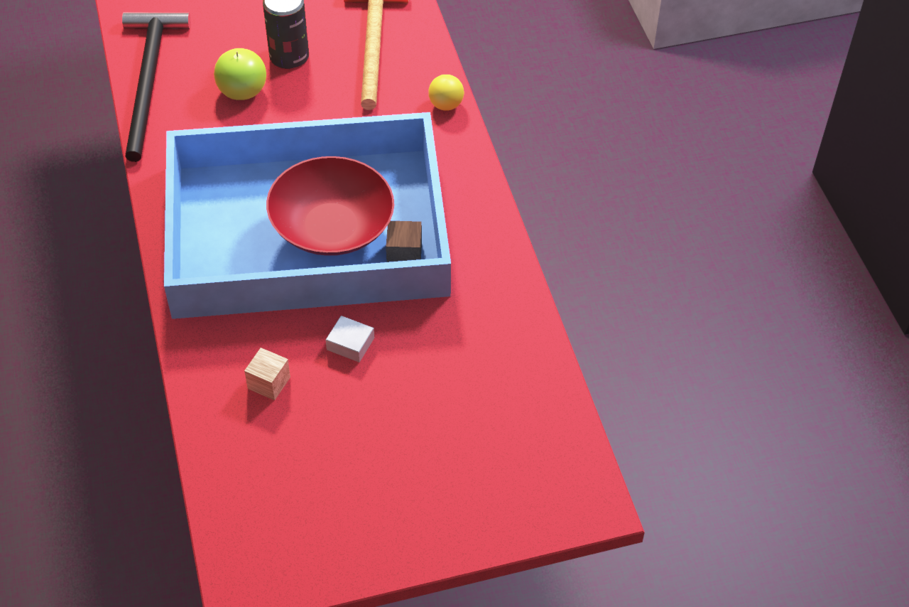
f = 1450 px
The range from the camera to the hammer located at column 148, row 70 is 2.34 meters.
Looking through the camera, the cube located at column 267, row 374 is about 1.95 meters away.
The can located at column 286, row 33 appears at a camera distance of 2.31 meters.
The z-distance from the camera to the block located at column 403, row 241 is 2.09 meters.
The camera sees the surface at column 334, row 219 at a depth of 2.14 meters.
